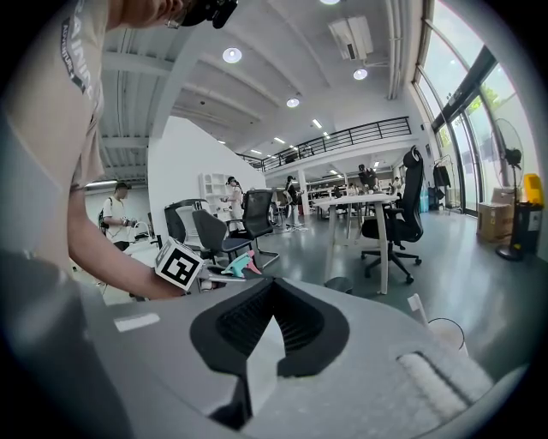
Of the bottle seen at (240, 267) and the surface at (311, 276), nearest the camera position is the bottle seen at (240, 267).
Measured in 3D, the distance from the bottle seen at (240, 267) to the surface at (256, 144) is 8.31 metres.
As the crow flies, the surface at (337, 117) to the surface at (179, 177) is 6.17 metres.
The surface at (256, 144) lies at roughly 7.21 metres from the camera.
